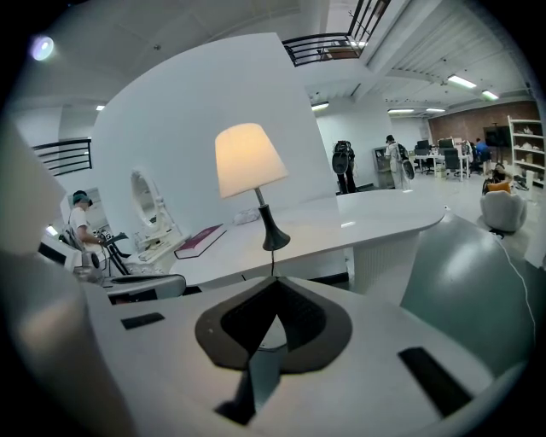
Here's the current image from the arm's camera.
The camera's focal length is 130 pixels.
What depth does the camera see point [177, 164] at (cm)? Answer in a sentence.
The distance between the lens and point [177, 164] is 85.0 cm.
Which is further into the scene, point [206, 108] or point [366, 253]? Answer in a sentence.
In terms of distance to the camera, between point [206, 108] and point [366, 253] the larger belongs to point [206, 108].
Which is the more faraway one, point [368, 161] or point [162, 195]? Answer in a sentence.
In terms of distance to the camera, between point [368, 161] and point [162, 195] the larger belongs to point [368, 161].
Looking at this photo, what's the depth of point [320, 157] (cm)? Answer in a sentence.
The image puts point [320, 157] at a depth of 69.3 cm.
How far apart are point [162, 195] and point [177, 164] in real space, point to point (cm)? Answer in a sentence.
A string stretched from point [162, 195] to point [177, 164] would measure 38.8 cm.
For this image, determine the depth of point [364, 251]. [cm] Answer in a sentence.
Judging by eye, point [364, 251] is 42.2 cm from the camera.
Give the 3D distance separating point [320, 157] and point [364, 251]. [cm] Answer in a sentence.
From point [320, 157] to point [364, 251] it is 55.4 cm.
